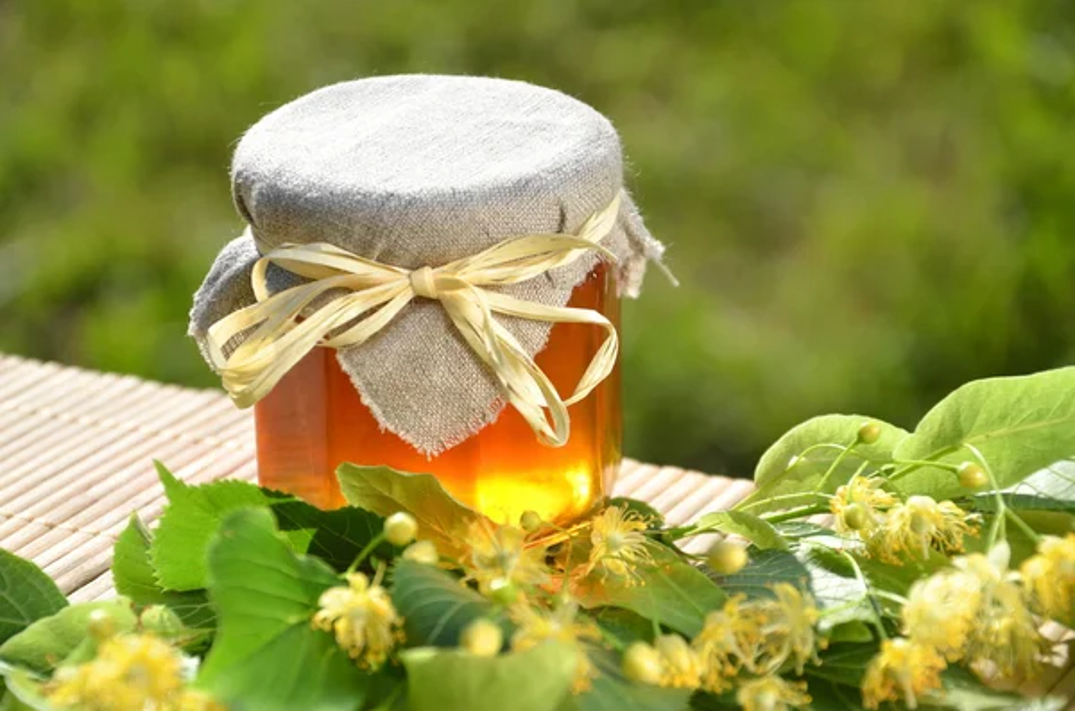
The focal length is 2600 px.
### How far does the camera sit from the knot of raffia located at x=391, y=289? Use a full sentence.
The camera is separated from the knot of raffia located at x=391, y=289 by 18.8 in.

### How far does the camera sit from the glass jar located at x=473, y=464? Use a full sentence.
The camera is separated from the glass jar located at x=473, y=464 by 19.5 in.

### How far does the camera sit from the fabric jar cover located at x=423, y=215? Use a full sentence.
The camera is separated from the fabric jar cover located at x=423, y=215 by 18.6 in.

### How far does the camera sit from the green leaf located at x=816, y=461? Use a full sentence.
The camera is separated from the green leaf located at x=816, y=461 by 20.1 in.

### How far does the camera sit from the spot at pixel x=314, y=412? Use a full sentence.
The camera is separated from the spot at pixel x=314, y=412 by 19.6 in.

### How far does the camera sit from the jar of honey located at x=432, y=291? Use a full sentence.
The camera is separated from the jar of honey located at x=432, y=291 by 18.8 in.

